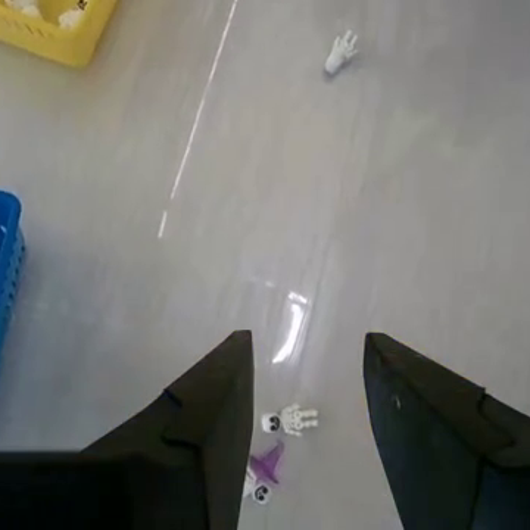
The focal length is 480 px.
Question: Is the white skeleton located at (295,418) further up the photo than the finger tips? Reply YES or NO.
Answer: NO.

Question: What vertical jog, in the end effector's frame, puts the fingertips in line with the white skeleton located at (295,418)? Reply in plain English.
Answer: You'd move 0.132 m down.

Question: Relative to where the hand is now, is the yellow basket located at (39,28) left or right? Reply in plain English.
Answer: The answer is left.

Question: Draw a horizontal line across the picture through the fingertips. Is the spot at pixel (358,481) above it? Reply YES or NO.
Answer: NO.

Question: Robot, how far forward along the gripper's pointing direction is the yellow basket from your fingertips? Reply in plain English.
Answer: Close to 0.207 m.

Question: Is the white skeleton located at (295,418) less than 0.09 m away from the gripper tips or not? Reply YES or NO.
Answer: NO

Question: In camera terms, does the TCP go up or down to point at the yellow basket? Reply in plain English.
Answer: Head up to aim at the yellow basket.

